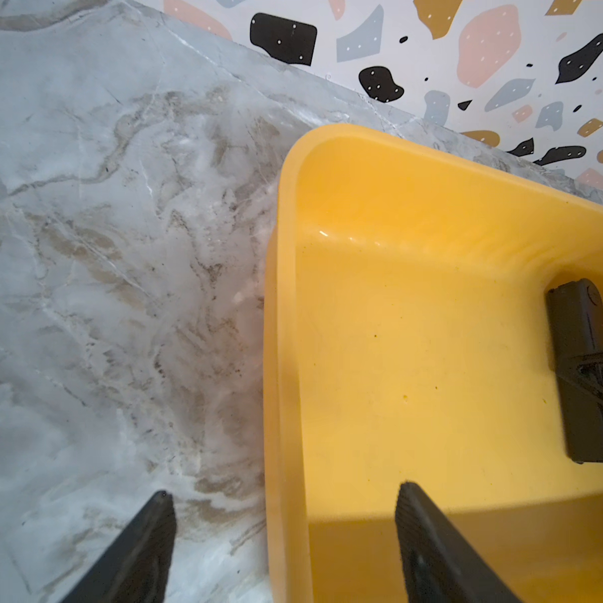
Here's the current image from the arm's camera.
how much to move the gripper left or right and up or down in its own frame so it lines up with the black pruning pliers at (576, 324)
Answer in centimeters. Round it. 23 centimetres to the right, 4 centimetres down
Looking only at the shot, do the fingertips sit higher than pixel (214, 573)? yes
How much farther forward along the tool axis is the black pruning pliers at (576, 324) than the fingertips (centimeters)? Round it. about 17 centimetres
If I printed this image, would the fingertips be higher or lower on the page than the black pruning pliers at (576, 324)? lower
